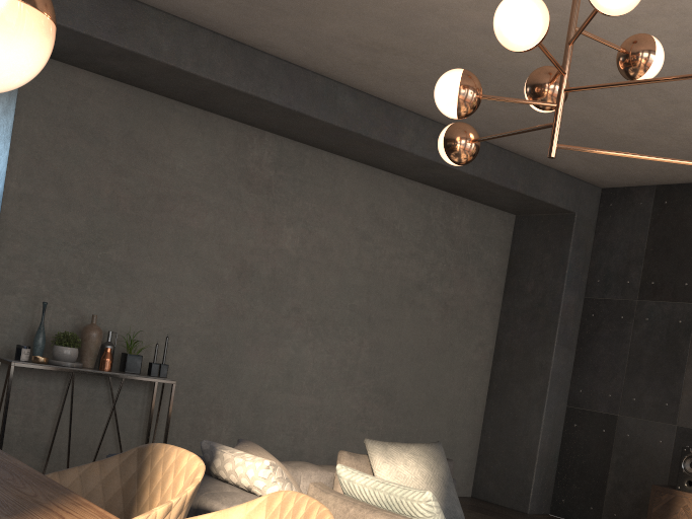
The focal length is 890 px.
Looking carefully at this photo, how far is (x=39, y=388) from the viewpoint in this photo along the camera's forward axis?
600cm

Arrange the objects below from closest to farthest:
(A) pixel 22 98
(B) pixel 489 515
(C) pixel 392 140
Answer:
(A) pixel 22 98
(C) pixel 392 140
(B) pixel 489 515

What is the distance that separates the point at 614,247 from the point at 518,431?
1879mm

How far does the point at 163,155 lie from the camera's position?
258 inches

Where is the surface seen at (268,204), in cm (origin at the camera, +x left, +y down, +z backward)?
(59, -41, -705)

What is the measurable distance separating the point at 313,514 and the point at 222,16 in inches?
168

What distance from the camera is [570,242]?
8059mm

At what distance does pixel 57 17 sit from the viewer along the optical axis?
537cm

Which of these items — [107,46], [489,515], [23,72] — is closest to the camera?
[23,72]

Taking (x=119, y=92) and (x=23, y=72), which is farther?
(x=119, y=92)

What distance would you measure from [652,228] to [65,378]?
496cm

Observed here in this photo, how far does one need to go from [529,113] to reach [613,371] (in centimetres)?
261

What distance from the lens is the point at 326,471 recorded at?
4438 millimetres

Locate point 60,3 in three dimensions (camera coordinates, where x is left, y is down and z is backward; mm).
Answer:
(1593, -1413, -5379)

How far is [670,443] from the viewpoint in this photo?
714 cm

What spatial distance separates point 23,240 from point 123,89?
124cm

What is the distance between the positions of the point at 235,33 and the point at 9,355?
251 cm

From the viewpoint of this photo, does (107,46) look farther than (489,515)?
No

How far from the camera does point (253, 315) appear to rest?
6966 millimetres

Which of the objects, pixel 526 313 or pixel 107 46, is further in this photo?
pixel 526 313

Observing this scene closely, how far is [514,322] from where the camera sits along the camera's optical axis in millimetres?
8408

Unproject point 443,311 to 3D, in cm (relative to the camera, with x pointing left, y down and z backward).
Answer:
(-89, 47, -813)

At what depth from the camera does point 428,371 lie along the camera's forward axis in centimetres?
804
